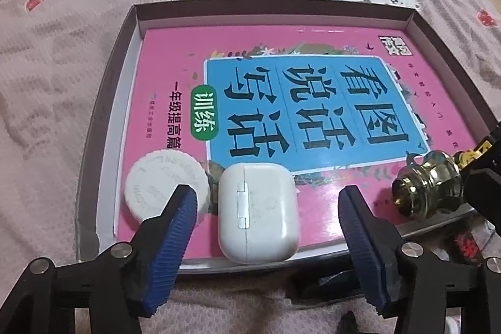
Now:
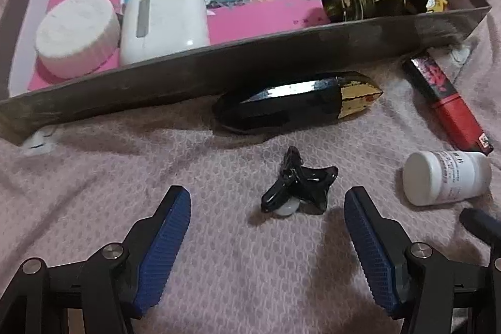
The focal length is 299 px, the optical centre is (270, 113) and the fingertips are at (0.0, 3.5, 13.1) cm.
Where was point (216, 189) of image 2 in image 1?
out of view
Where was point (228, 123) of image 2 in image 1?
[307, 298]
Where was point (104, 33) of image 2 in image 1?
[200, 209]
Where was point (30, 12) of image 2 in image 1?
[108, 142]
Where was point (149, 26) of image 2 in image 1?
[251, 218]
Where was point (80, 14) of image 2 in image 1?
[171, 177]
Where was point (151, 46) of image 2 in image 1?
[254, 241]
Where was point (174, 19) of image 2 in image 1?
[274, 213]
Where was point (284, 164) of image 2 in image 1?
[342, 325]
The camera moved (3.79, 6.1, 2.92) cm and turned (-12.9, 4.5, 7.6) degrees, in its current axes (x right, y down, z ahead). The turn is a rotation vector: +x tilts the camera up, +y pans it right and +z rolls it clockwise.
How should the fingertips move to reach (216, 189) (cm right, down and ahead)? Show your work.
Match in image 1: out of view, so can't triangulate
Estimated depth ≈ 12.7 cm
Right of the camera = (x − centre x) × depth / focal length = (216 − 270) × 12.7 / 299 = -2.3 cm
Down from the camera = (y − centre y) × depth / focal length = (189 − 113) × 12.7 / 299 = 3.2 cm
From the fingertips = (right, down, depth) − fingertips = (-2.3, 3.2, 12.7) − (0.0, 3.5, 13.1) = (-2.3, -0.3, -0.4) cm
Is that point where the fingertips would close? maybe
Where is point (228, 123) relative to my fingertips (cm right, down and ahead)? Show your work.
Match in image 1: (307, 298)
Lens distortion: too large to triangulate
Estimated depth ≈ 13.7 cm
Right of the camera = (x − centre x) × depth / focal length = (228 − 270) × 13.7 / 299 = -1.9 cm
Down from the camera = (y − centre y) × depth / focal length = (123 − 113) × 13.7 / 299 = 0.5 cm
From the fingertips = (right, down, depth) − fingertips = (-1.9, 0.5, 13.7) − (0.0, 3.5, 13.1) = (-1.9, -3.0, 0.6) cm
Is that point where the fingertips would close? no
